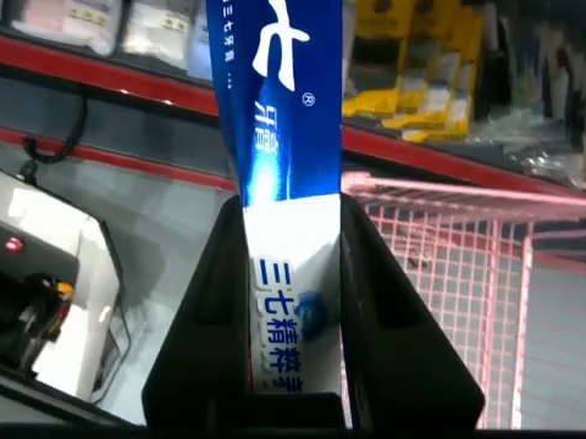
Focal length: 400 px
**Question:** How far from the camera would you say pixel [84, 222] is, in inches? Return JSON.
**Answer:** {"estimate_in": 31.2}

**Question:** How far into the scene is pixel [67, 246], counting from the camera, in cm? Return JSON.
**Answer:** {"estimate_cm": 77.6}

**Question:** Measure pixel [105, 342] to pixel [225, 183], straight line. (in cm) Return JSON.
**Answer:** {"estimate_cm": 47.5}

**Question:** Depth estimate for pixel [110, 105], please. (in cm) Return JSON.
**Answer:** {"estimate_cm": 94.9}

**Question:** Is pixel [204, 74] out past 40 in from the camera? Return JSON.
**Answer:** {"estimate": false}

